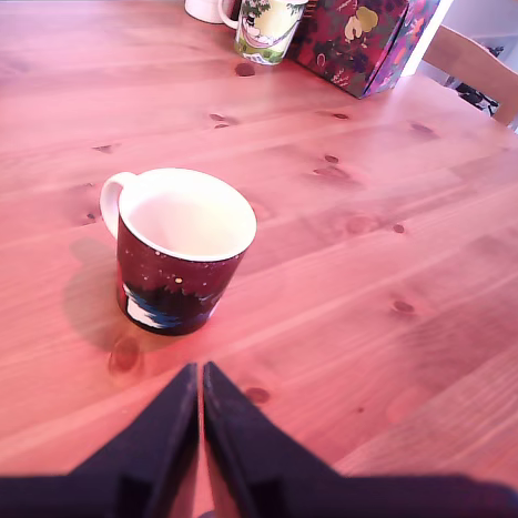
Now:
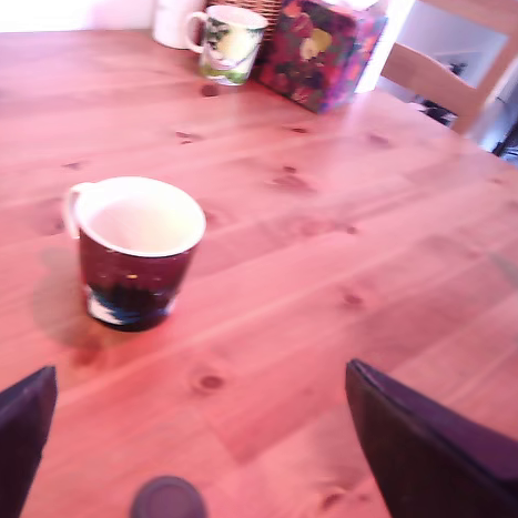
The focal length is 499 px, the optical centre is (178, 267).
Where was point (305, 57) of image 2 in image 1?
[348, 37]
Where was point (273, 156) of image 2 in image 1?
[314, 144]
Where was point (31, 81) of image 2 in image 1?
[59, 54]
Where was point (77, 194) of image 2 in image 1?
[118, 187]
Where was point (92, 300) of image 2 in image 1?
[130, 301]
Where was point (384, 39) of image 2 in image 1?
[433, 21]
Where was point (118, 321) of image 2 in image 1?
[157, 324]
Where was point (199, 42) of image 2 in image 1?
[233, 17]
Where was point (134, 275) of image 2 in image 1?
[180, 279]
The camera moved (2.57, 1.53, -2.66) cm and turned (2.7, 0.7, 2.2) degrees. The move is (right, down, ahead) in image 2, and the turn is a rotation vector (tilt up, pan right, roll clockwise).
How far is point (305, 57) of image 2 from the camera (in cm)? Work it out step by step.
Same point in image 1: (348, 37)
Lens distortion: small
Without the rotation = (348, 37) rotated by (-2.7, -0.7, -2.2) degrees = (330, 60)
Disparity in x = 330 - 305 = 25 px
Pixels from centre = 330 - 178 = 152 px
Depth = (focal length × move right - pixels from centre × move ahead) / disparity = (499 × 2.57 - 152 × (-2.66)) / 25 = (1282.43 - (-404.32)) / 25 = 1686.75 / 25 = 67.5 cm
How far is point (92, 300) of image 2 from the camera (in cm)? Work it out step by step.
Same point in image 1: (130, 301)
Lens distortion: small
Without the rotation = (130, 301) rotated by (-2.7, -0.7, -2.2) degrees = (125, 327)
Disparity in x = 125 - 92 = 33 px
Pixels from centre = 125 - 178 = -53 px
Depth = (focal length × move right - pixels from centre × move ahead) / disparity = (499 × 2.57 - (-53) × (-2.66)) / 33 = (1282.43 - 140.98) / 33 = 1141.45 / 33 = 34.6 cm
